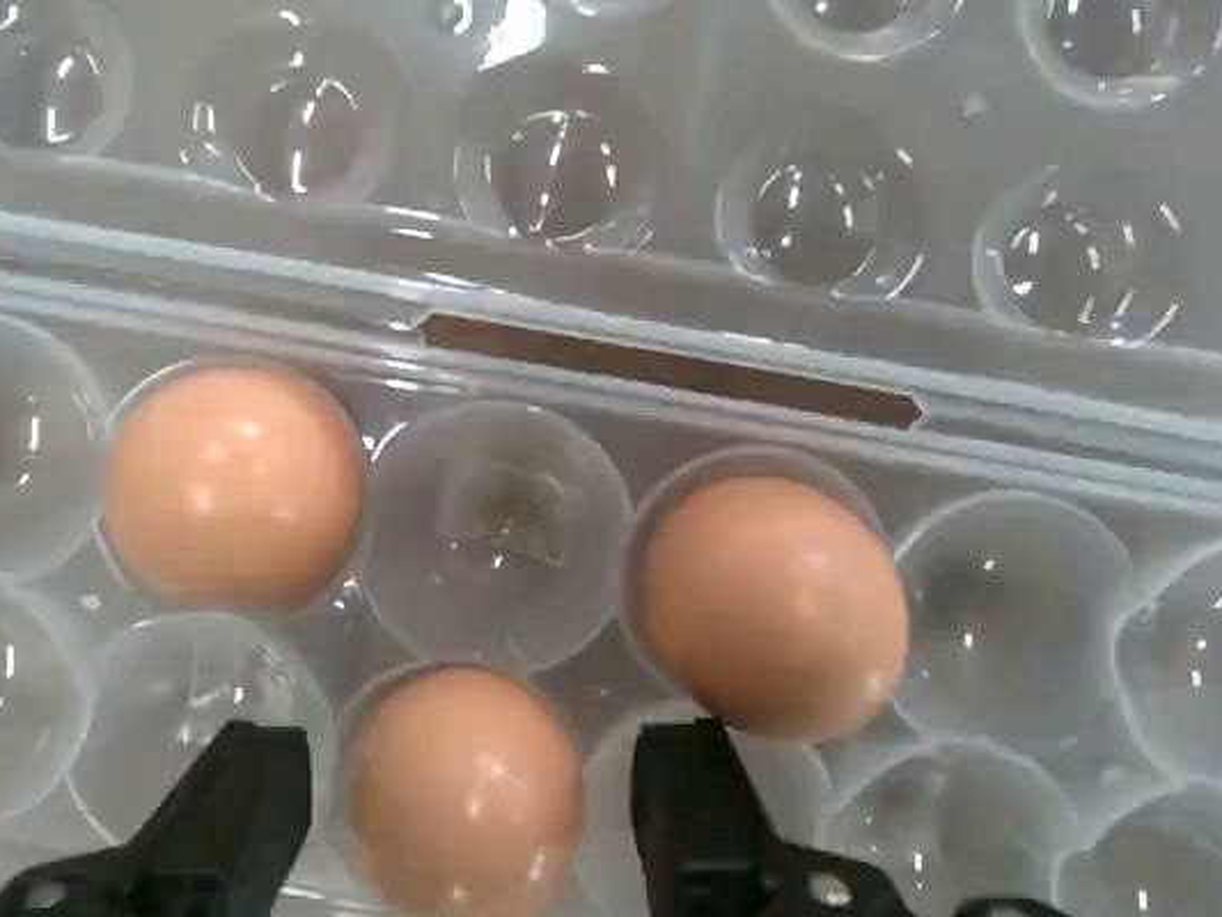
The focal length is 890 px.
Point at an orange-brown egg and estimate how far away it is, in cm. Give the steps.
Position in the image: (769, 594)
Edge pixels: (659, 520), (890, 694)
Size in the image = sqrt((890 - 659)**2 + (694 - 520)**2) = 289 px
True size ~ 4.6 cm
Distance = focal length * true size / size in the image = 890 * 4.6 / 289 = 14.2 cm
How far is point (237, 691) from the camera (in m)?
0.170
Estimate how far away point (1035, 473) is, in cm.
15.3
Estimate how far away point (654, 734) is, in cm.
12.7
